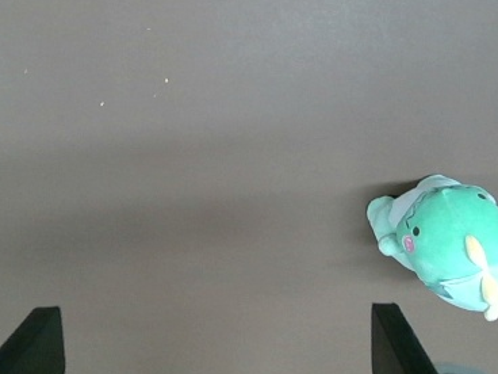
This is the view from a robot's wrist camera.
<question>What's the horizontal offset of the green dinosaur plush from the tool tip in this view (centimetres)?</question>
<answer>18.1 to the right</answer>
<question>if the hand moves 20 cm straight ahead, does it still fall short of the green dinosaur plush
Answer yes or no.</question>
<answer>Yes</answer>
